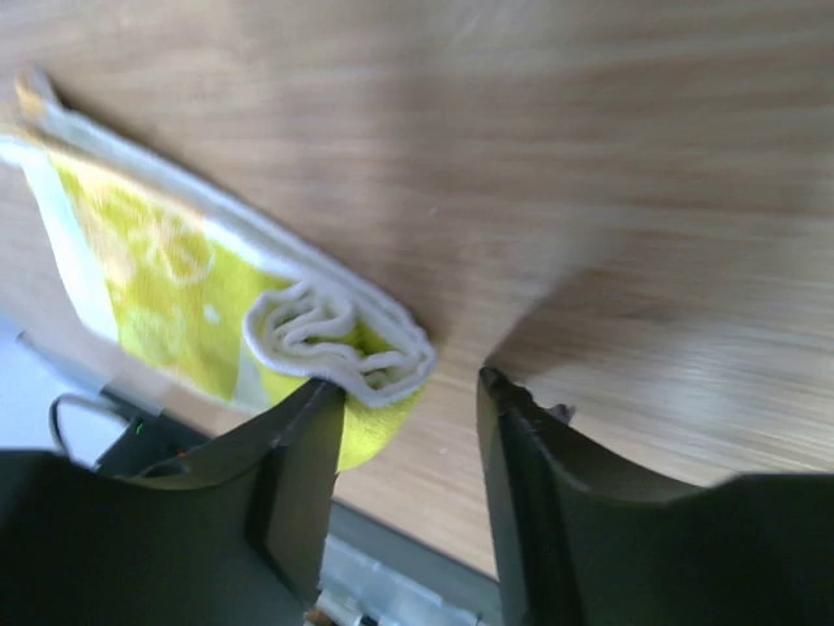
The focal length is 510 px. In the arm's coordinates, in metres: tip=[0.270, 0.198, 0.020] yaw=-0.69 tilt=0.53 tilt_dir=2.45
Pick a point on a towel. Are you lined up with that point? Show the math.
Towel: pixel (175, 270)
Spot straight below the gripper: (409, 374)
Error right in the picture ≈ -0.090 m
Error up in the picture ≈ 0.001 m
Picture right, in the arm's axes = (cos(yaw), sin(yaw)) = (cos(-0.69), sin(-0.69)) = (0.771, -0.637)
Picture up, in the arm's axes = (-sin(yaw), cos(yaw)) = (0.637, 0.771)
Move = error right × picture right + error up × picture up = -0.090 × (0.771, -0.637) + 0.001 × (0.637, 0.771) = (-0.069, 0.058) m
Goal = tip + move = (0.270, 0.198) + (-0.069, 0.058) = (0.201, 0.256) m
Distance to move = √((-0.069)² + 0.058²) = 0.090 m
Lined up (within 0.02 m)? 0.090 ≥ 0.02, so no
